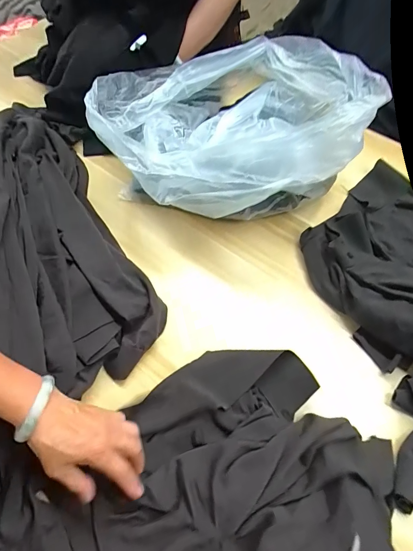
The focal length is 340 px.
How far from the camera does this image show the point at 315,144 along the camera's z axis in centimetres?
41.1

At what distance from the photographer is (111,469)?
0.37 metres

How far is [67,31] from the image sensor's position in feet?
2.19

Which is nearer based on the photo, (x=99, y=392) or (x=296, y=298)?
(x=99, y=392)

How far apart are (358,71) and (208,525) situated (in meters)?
0.61

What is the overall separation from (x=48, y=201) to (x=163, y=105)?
0.836 feet

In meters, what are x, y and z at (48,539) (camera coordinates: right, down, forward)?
(-0.185, 0.308, 0.393)

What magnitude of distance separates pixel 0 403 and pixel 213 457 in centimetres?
25.2

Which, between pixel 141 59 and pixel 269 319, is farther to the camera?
pixel 141 59

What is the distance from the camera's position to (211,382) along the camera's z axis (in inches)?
18.86

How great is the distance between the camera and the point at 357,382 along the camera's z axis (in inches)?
20.61

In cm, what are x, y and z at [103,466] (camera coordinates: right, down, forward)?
(-11.2, 20.7, 36.5)

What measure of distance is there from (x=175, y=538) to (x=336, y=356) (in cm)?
33.7

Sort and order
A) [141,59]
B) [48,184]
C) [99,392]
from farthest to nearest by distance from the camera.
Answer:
[141,59] → [48,184] → [99,392]

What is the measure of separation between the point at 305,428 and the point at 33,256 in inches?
17.62

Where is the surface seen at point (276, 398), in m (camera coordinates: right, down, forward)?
(0.100, 0.174, 0.479)

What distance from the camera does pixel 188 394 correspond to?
471 millimetres

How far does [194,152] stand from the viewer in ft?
1.62

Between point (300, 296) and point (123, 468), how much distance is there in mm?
367

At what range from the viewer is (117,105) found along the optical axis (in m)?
0.56

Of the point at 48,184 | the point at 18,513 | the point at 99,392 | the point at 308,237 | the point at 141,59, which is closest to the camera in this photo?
the point at 18,513

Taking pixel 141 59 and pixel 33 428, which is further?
pixel 141 59

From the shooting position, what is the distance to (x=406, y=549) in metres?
0.41
